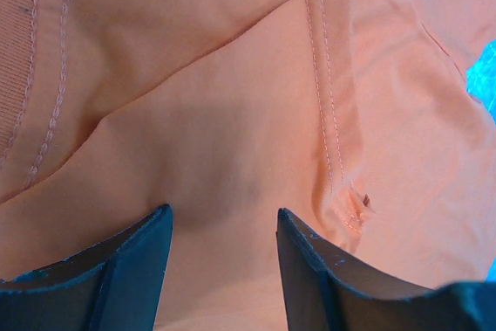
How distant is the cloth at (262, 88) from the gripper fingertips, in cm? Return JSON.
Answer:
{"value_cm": 6.1}
